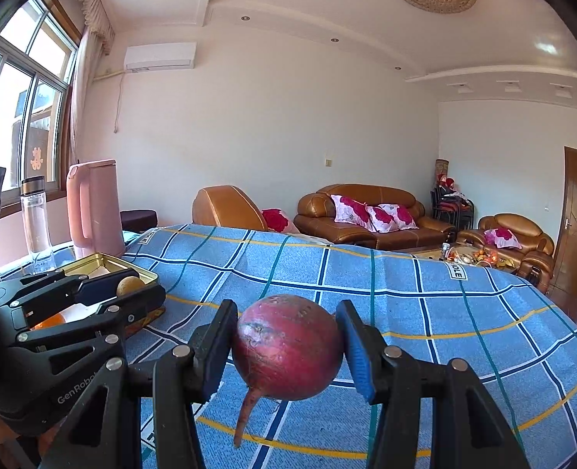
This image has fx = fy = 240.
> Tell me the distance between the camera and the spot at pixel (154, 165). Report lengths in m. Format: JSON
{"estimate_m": 2.13}
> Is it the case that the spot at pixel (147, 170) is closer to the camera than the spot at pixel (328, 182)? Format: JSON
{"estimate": true}
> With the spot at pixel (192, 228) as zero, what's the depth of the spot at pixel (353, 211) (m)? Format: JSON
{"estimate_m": 1.93}
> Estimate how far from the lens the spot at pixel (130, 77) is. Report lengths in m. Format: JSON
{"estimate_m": 1.71}
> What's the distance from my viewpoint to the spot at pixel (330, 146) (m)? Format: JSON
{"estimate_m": 2.85}
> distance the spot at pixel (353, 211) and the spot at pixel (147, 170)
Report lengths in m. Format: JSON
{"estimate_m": 2.23}
